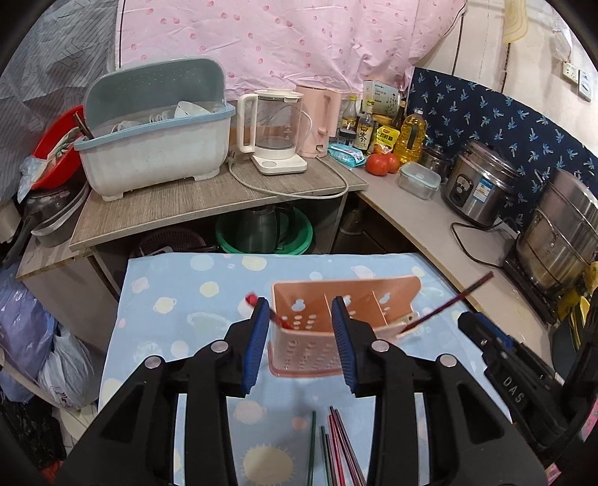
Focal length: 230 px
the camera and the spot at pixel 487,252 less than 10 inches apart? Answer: no
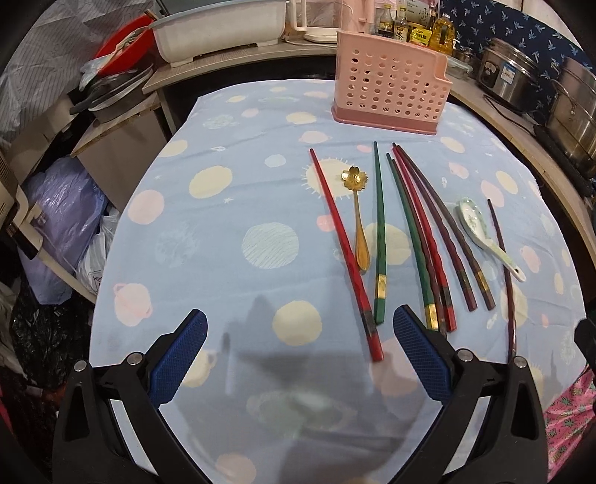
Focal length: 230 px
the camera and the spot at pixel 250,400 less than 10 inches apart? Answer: yes
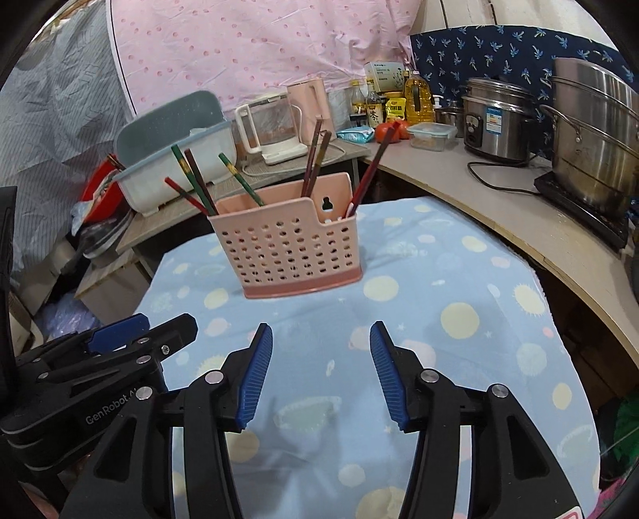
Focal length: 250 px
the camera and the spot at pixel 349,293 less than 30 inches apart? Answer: yes
